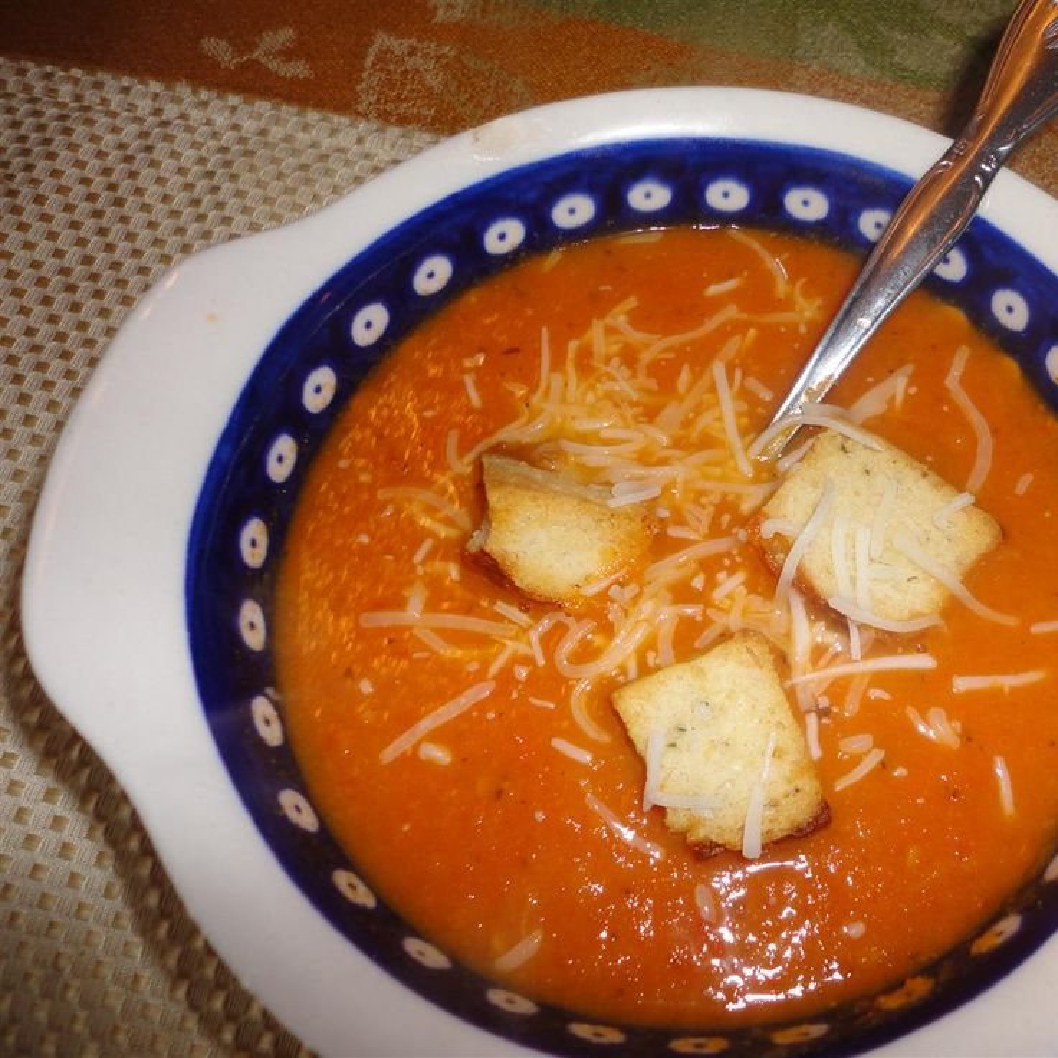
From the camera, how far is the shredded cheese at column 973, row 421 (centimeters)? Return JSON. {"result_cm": 21}
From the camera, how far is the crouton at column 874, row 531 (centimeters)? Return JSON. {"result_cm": 20}
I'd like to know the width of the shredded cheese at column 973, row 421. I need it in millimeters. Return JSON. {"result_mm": 2}
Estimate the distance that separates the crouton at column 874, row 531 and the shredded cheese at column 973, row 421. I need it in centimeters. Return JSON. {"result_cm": 2}
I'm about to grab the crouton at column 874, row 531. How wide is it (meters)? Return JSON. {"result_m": 0.02}
